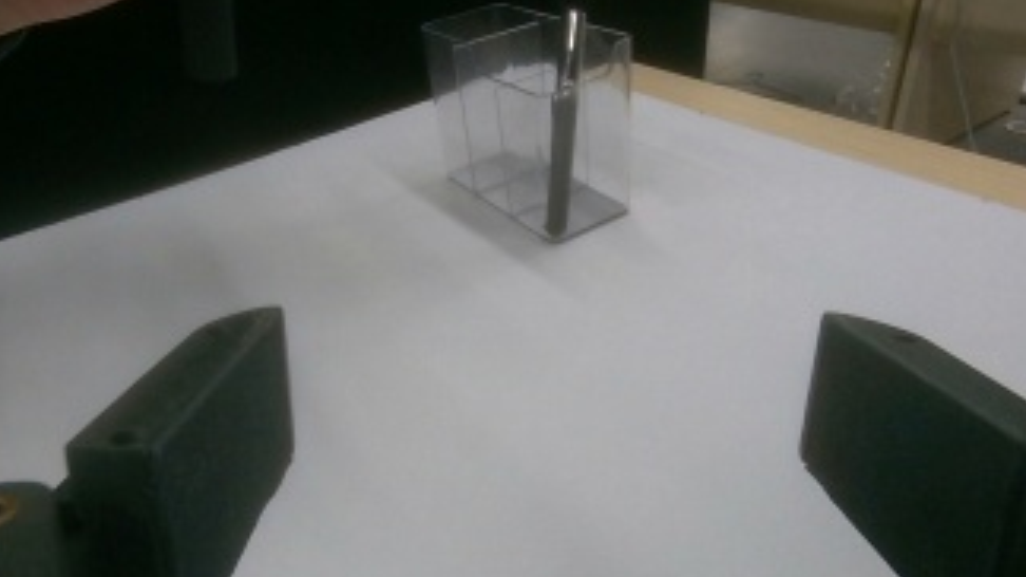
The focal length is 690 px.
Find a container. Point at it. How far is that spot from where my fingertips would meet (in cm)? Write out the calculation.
Where the fingertips would meet: pixel (537, 337), depth ≈ 11.2 cm
Container: pixel (511, 122), depth ≈ 36.3 cm
Forward = object depth - fingertip depth = 36.3 - 11.2 = 25.1 cm
Right of the fingertips ≈ 0.6 cm
Down from the fingertips ≈ -9.9 cm
Distance = √(forward² + right² + down²) = √(25.1² + 0.6² + (-9.9)²) = 27.0 cm
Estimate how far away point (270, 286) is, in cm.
38.4
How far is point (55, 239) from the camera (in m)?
0.461
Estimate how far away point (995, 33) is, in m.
1.357
